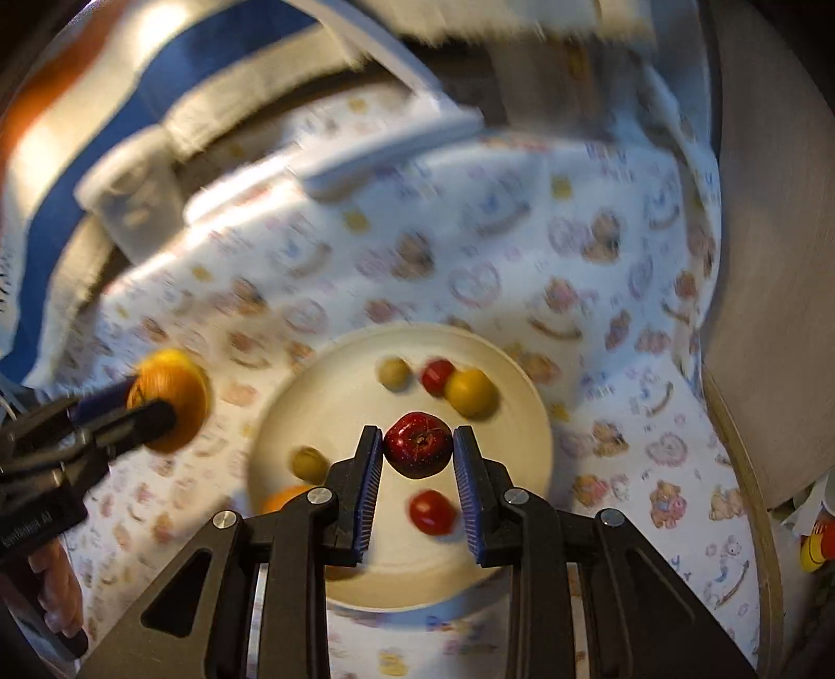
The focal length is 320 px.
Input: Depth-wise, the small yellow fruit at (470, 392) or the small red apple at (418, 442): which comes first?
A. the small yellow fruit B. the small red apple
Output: B
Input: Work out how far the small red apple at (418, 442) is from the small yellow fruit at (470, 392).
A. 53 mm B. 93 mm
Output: B
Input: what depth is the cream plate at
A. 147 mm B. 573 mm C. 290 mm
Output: A
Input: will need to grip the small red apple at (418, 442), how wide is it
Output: 25 mm
